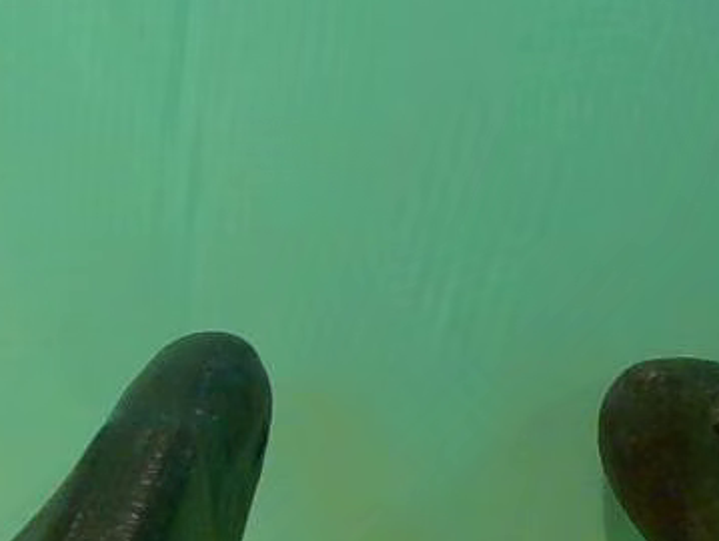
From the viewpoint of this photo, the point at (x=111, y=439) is 7.3 centimeters away.
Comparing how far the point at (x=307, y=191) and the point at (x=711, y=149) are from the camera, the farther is the point at (x=307, y=191).
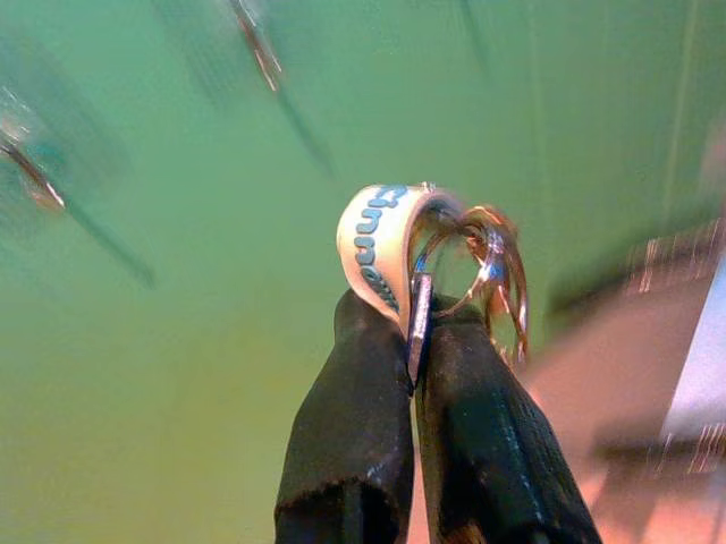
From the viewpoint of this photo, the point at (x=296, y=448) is 6.4 centimeters away.
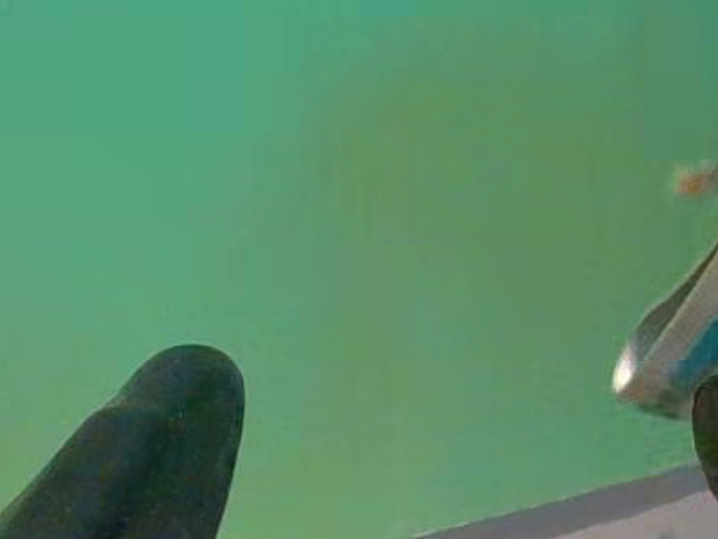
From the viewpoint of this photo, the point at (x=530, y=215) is 25.8 centimeters away.
